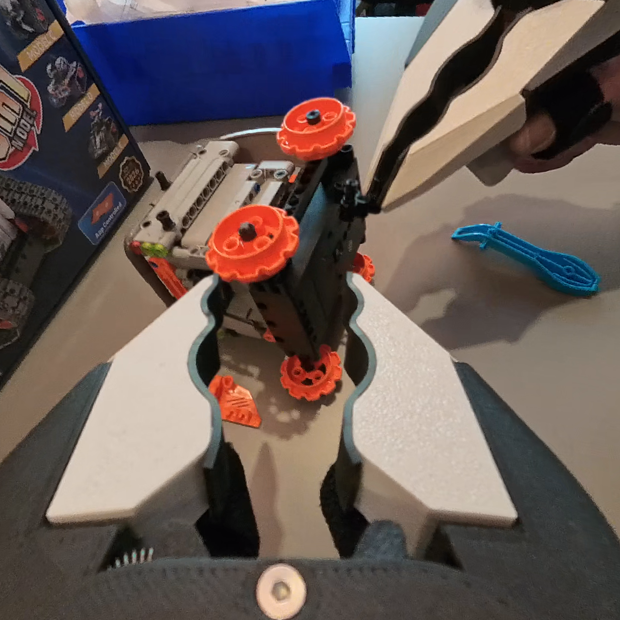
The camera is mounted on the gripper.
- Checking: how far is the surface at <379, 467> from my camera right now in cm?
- 6.9 centimetres
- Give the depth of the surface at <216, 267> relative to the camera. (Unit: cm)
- 15.7 centimetres
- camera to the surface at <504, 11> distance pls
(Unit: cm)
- 18.9 centimetres
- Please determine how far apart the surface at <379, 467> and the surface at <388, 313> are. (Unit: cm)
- 5.1 centimetres
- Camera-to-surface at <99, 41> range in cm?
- 34.3 centimetres
